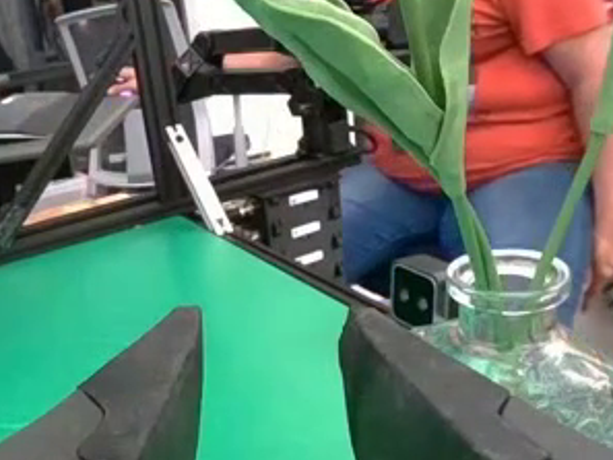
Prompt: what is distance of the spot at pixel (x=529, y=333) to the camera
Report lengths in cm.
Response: 28.0

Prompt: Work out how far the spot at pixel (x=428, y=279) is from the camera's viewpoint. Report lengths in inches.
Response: 18.8

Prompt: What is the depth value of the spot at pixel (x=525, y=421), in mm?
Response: 69

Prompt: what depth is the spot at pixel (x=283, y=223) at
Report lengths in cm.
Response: 92.2

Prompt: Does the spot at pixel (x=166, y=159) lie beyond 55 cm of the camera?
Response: yes

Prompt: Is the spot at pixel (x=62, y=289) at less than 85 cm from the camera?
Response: yes

